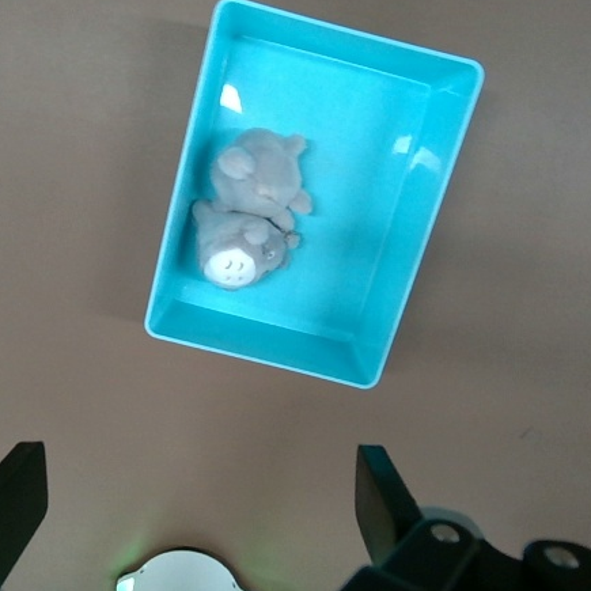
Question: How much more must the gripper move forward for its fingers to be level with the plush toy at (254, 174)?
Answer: approx. 0.37 m

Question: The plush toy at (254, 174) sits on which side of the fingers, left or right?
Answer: right

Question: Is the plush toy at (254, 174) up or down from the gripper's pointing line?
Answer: up

